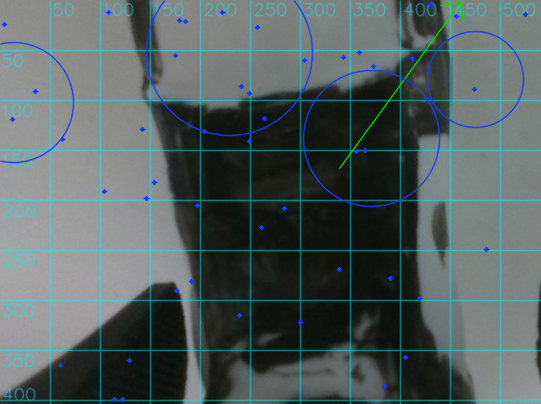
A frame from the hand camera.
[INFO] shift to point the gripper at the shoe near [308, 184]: left 9 millimetres; up 41 millimetres
